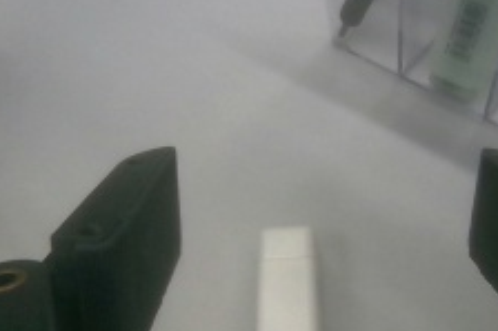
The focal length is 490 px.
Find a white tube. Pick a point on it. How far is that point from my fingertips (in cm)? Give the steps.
Where the fingertips would meet: at (319, 174), depth ≈ 11.2 cm
White tube: at (290, 321), depth ≈ 14.9 cm
Ahead = object depth - fingertip depth = 14.9 - 11.2 = 3.7 cm
Right of the fingertips ≈ -0.6 cm
Down from the fingertips ≈ 4.7 cm
Total distance = √(ahead² + right² + down²) = √(3.7² + (-0.6)² + 4.7²) = 6.0 cm
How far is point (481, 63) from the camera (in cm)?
17.6
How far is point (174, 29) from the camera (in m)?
0.265
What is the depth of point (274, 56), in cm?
24.1
